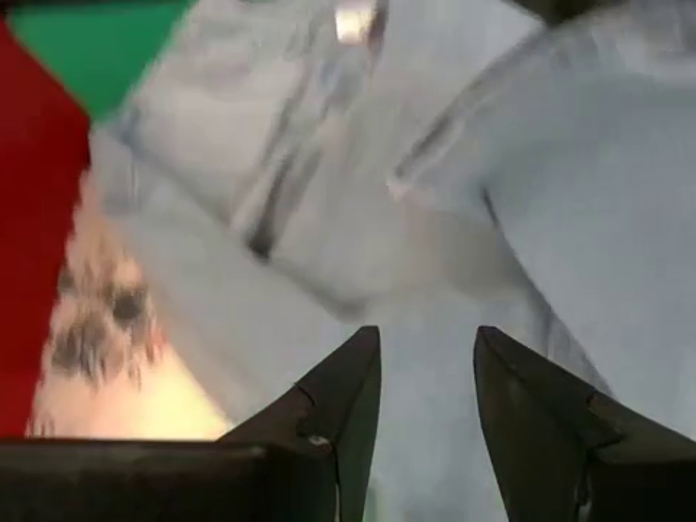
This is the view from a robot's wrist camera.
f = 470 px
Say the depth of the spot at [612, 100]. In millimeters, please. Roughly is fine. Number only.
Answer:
211
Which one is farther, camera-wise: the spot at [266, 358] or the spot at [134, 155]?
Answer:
spot at [134, 155]
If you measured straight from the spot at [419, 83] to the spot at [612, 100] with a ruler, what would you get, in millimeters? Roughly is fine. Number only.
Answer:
183
